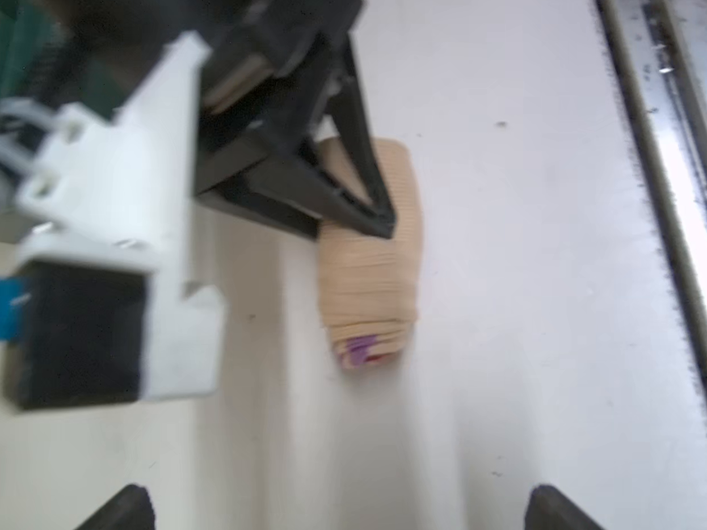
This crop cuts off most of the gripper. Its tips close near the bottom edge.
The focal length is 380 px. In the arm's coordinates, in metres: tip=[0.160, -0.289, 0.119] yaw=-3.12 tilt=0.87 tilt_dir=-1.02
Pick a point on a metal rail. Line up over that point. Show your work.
Metal rail: at (681, 247)
Going straight down, the gripper lands at: (449, 454)
Error right in the image ≈ 0.100 m
Error up in the image ≈ 0.080 m
Image right, in the arm's axes = (cos(yaw), sin(yaw)) = (cos(-3.12), sin(-3.12)) = (-1.000, -0.022)
Image up, in the arm's axes = (-sin(yaw), cos(yaw)) = (0.022, -1.000)
Move = error right × image right + error up × image up = 0.100 × (-1.000, -0.022) + 0.080 × (0.022, -1.000) = (-0.098, -0.082) m
Goal = tip + move = (0.160, -0.289) + (-0.098, -0.082) = (0.062, -0.371) m
Length of the move = √((-0.098)² + (-0.082)²) = 0.128 m
Lined up before the move (within 0.02 m)? 0.128 ≥ 0.02, so no
